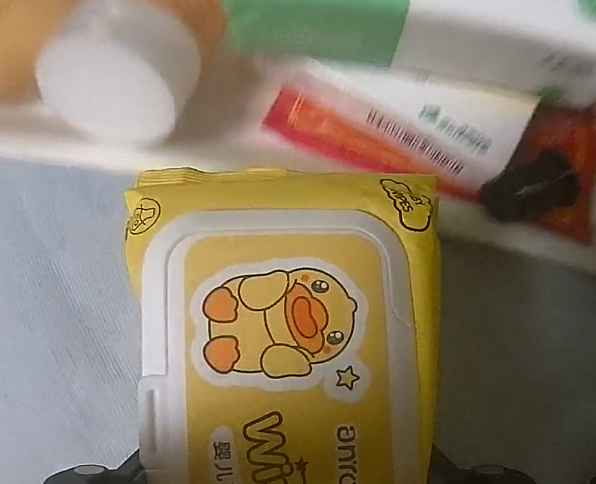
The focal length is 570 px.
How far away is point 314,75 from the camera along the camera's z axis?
0.678 feet

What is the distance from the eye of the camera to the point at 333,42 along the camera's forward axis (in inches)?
7.30

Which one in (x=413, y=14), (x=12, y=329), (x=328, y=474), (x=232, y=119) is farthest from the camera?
(x=232, y=119)

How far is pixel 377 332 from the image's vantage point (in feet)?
0.390

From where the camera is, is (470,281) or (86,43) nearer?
(86,43)

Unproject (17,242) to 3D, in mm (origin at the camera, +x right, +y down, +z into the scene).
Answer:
(-111, -2, 205)

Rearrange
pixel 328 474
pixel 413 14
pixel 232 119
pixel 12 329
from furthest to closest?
pixel 232 119 → pixel 12 329 → pixel 413 14 → pixel 328 474

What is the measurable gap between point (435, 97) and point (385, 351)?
0.380 ft

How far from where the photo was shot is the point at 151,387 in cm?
11.2

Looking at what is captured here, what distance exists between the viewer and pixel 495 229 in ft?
0.689

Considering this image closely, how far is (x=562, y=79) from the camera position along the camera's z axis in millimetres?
177

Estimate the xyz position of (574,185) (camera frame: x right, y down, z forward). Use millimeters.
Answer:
(112, -26, 210)

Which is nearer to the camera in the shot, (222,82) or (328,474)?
(328,474)

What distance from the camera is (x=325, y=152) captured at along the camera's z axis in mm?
220

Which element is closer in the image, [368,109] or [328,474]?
[328,474]

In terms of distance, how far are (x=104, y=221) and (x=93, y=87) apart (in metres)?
0.053

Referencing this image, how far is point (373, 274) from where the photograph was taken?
12.2 cm

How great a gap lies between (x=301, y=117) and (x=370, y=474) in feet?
0.494

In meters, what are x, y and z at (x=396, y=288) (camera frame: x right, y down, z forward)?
(0.022, 0.010, 0.123)

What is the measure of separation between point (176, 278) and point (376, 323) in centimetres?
4.4

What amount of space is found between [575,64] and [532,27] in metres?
0.024

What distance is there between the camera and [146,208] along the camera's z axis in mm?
129

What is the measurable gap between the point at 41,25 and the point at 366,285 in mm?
161
